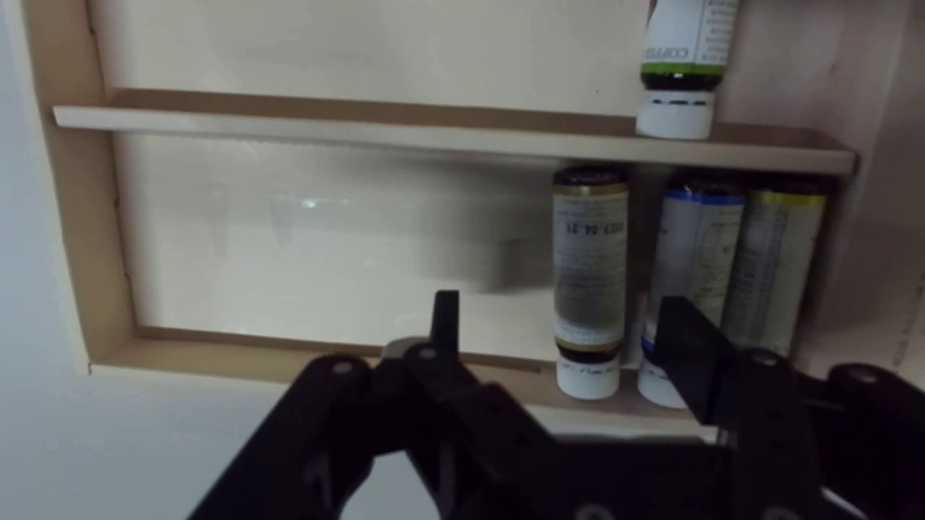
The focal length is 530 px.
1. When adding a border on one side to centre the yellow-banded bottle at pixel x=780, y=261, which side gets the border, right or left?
right
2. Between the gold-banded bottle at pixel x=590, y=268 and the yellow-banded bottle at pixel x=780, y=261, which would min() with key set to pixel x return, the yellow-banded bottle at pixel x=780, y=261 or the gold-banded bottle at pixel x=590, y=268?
the gold-banded bottle
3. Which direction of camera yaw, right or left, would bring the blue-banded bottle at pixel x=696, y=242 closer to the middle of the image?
right
